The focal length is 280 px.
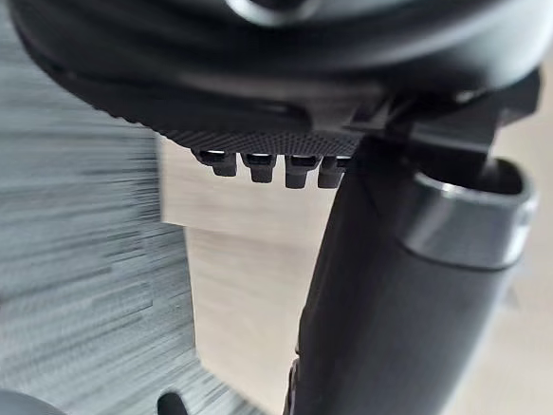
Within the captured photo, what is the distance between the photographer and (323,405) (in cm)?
6.1

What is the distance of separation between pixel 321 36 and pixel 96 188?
0.679 m

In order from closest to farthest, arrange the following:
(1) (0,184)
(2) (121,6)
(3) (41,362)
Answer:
(2) (121,6) → (1) (0,184) → (3) (41,362)

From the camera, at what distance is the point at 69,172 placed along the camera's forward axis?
562mm

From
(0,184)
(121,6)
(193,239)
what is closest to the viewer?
(121,6)

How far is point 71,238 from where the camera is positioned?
58.0cm

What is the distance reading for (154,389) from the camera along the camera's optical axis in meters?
0.781

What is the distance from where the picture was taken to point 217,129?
0.061 meters

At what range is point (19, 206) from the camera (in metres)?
0.512

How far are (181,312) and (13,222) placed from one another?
1.482 feet

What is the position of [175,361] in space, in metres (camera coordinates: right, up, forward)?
(-0.297, -0.455, 0.820)

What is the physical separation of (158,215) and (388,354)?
0.732 m

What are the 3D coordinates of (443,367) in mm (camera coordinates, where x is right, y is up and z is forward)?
(30, -28, 47)

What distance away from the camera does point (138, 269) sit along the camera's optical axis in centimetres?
69.6

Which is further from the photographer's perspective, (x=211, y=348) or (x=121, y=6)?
(x=211, y=348)

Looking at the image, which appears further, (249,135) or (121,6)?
(249,135)

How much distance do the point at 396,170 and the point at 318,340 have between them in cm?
4.0

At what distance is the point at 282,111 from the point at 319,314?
4.4cm

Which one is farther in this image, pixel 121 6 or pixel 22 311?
pixel 22 311

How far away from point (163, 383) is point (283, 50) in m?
0.985

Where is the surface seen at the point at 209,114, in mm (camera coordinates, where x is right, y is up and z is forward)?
(-13, 18, 55)

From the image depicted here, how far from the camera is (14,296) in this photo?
20.57 inches

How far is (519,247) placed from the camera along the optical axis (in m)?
0.040
